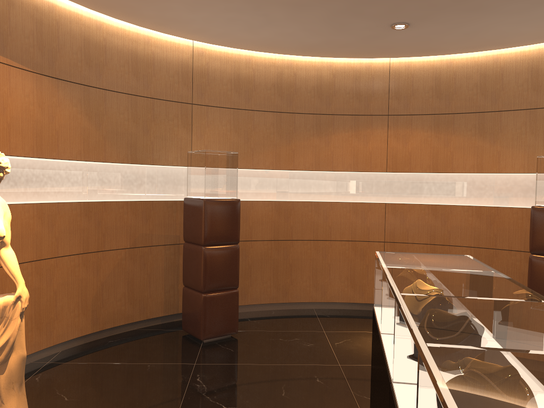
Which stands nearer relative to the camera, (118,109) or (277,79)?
(118,109)

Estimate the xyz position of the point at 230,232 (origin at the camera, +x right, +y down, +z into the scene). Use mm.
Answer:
(-441, 301, 4987)

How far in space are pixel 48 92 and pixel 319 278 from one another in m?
3.89

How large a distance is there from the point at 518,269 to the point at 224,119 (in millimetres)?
3956

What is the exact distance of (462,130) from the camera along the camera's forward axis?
19.3 ft

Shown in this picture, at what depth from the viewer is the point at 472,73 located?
19.1 feet

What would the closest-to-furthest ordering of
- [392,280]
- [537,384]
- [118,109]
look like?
[537,384] → [392,280] → [118,109]

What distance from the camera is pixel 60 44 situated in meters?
4.38

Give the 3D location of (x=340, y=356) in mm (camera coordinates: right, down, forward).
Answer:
(664, 1486, 4583)

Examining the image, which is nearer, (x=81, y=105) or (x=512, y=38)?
(x=81, y=105)

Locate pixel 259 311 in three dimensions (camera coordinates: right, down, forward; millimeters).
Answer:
(-164, 1404, 6180)

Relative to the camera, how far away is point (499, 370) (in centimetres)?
112

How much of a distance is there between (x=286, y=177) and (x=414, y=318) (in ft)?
15.3

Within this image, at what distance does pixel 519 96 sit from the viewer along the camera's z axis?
5540 mm

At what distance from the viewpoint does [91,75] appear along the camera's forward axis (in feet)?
15.4

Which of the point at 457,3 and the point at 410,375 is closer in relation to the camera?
the point at 410,375

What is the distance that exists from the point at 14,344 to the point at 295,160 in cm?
398

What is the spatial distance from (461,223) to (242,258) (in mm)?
2793

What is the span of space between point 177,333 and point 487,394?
15.0 ft

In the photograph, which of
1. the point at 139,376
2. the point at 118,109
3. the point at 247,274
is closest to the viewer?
the point at 139,376

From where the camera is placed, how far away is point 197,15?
4650 mm

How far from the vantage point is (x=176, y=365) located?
14.0ft

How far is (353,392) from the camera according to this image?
3.79 m
